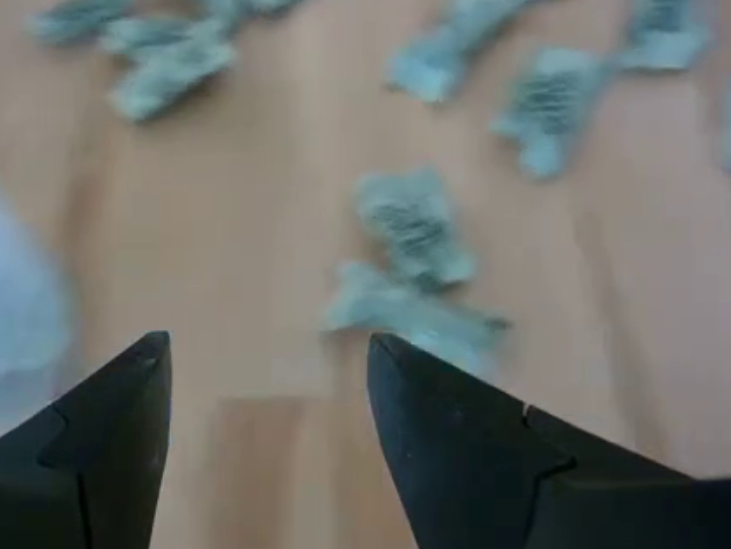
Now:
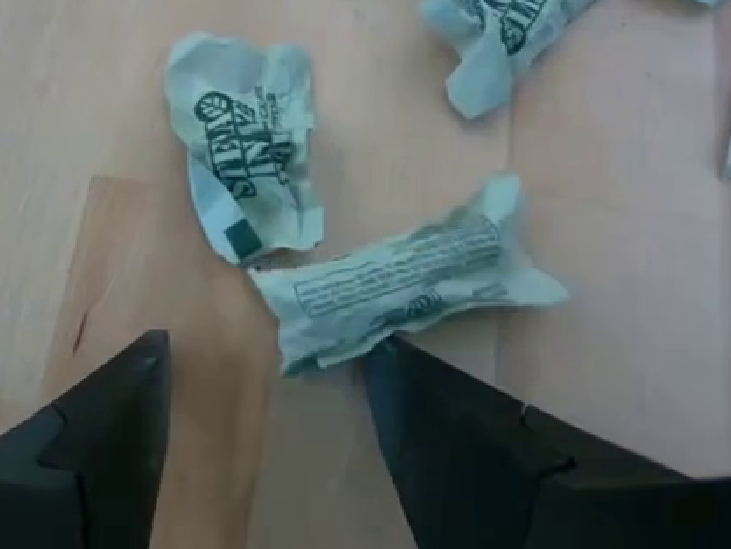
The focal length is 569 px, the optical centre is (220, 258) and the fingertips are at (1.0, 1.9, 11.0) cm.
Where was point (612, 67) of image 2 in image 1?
[628, 124]
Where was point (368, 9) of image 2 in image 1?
[457, 132]
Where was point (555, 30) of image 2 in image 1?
[581, 113]
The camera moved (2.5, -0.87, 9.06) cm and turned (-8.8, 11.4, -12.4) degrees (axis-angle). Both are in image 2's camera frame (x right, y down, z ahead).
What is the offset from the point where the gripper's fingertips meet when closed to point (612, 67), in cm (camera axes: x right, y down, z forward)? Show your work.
Same point in image 1: (628, 124)
Lens distortion: small
Corrected for the turn = (628, 124) rotated by (8.8, -11.4, 12.4) degrees = (513, 123)
Disparity in x = 513 - 612 = -99 px
Pixels from centre = 513 - 220 = 293 px
Depth = (focal length × move right - pixels from centre × move ahead) / disparity = (569 × 2.5 - 293 × 9.06) / (-99) = (1422.5 - 2654.58) / (-99) = -1232.08 / (-99) = 12.4 cm
Right of the camera ≈ 8.7 cm
Down from the camera ≈ -4.2 cm
Offset = (right, down, depth) - fingertips = (8.7, -4.2, 12.4) - (1.0, 1.9, 11.0) = (7.7, -6.1, 1.4) cm
Would the fingertips close on that exact spot? no
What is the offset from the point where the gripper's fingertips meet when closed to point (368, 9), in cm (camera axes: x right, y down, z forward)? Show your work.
Same point in image 1: (457, 132)
Lens distortion: small
Corrected for the turn = (457, 132) rotated by (8.8, -11.4, 12.4) degrees = (370, 90)
Disparity in y = 90 - 9 = 81 px
Pixels from centre = 90 - 258 = -168 px
Depth = (focal length × move down - pixels from centre × move ahead) / disparity = (569 × (-0.87) - (-168) × 9.06) / 81 = (-495.03 - (-1522.08)) / 81 = 1027.05 / 81 = 12.7 cm
Right of the camera = (x - centre x) × depth / focal length = (368 - 220) × 12.7 / 569 = 3.3 cm
Down from the camera = (y - centre y) × depth / focal length = (9 - 258) × 12.7 / 569 = -5.6 cm
Offset = (right, down, depth) - fingertips = (3.3, -5.6, 12.7) - (1.0, 1.9, 11.0) = (2.3, -7.5, 1.7) cm
Would the fingertips close on that exact spot? no
